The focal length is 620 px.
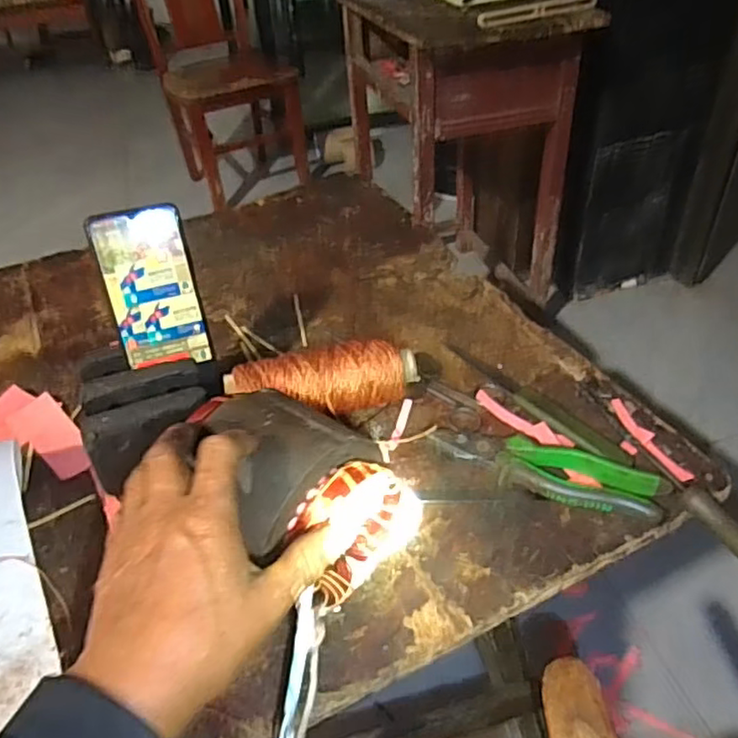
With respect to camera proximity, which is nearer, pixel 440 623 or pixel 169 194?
pixel 440 623

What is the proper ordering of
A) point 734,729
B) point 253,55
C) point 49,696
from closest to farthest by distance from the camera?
point 49,696 < point 734,729 < point 253,55

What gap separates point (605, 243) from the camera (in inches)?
65.46

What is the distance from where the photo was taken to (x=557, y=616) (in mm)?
1038

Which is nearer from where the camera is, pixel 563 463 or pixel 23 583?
pixel 23 583

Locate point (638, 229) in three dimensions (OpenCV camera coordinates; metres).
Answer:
(0.722, -0.375, 1.673)

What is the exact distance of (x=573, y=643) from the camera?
1009mm

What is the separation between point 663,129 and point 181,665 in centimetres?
162.9

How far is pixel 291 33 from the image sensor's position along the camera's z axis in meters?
2.44

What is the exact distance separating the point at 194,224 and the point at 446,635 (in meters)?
0.68

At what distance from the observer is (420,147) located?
4.050 ft

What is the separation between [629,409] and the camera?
1.902 ft

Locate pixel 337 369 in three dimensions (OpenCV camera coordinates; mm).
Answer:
(-28, 0, 559)

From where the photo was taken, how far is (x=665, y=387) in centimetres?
144.8

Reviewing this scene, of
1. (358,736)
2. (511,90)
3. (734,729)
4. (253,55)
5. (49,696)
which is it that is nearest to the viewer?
(49,696)

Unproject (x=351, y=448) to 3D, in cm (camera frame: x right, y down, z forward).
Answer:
(-1.2, 5.3, 41.7)

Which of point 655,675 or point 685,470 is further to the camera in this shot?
point 655,675

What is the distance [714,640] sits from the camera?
988 mm

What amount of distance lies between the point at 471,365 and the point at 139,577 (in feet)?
1.35

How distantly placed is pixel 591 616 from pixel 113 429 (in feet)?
2.79

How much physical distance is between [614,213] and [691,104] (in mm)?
293

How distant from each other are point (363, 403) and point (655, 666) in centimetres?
74.4

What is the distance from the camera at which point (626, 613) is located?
1.02m
